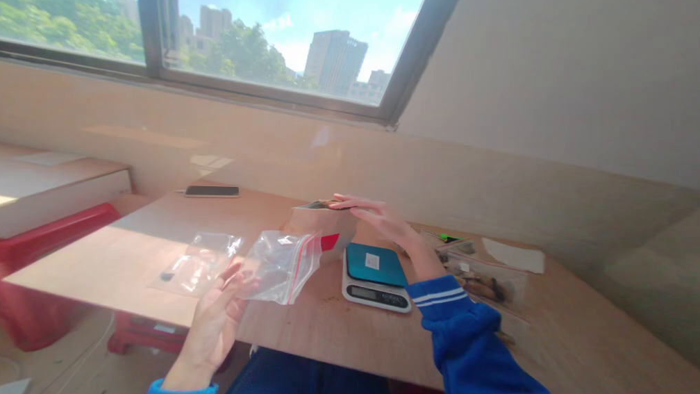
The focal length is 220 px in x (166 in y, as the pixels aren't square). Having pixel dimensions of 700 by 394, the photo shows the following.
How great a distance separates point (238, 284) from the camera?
283 millimetres

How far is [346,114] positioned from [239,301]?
0.60 meters

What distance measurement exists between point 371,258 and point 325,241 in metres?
0.17

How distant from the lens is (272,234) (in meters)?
0.37

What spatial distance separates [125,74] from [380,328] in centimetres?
105.6

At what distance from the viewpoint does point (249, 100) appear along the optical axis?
56.6 cm

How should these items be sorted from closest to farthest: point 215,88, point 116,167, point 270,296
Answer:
point 270,296, point 215,88, point 116,167

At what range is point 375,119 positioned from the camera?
2.057ft

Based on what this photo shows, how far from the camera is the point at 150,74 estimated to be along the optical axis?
20.04 inches

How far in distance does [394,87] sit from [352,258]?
0.59 metres

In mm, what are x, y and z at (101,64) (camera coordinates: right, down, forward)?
(-740, -525, 489)

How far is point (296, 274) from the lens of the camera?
29.9 cm

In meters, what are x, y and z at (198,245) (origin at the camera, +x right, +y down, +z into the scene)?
(-0.332, 0.141, 0.457)

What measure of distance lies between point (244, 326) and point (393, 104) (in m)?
0.72

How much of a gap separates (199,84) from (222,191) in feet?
1.45

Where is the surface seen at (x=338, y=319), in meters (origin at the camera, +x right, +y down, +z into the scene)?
(-0.026, 0.282, 0.426)

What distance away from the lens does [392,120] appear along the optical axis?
2.070 ft

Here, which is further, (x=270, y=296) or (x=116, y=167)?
(x=116, y=167)

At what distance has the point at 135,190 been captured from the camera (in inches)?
30.28

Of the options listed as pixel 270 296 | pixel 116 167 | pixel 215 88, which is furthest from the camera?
pixel 116 167

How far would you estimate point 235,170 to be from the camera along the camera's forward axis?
0.84 metres

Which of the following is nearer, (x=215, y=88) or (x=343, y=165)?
(x=215, y=88)
